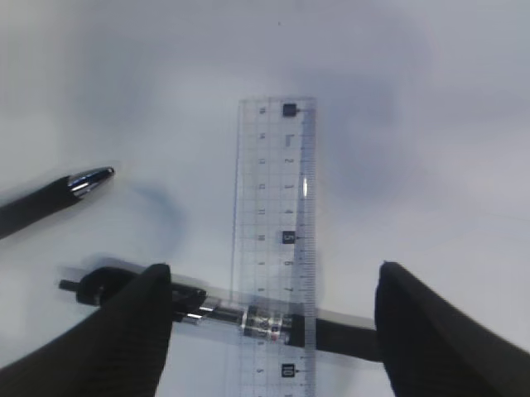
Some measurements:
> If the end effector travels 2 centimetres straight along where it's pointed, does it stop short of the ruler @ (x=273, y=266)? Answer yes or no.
Yes.
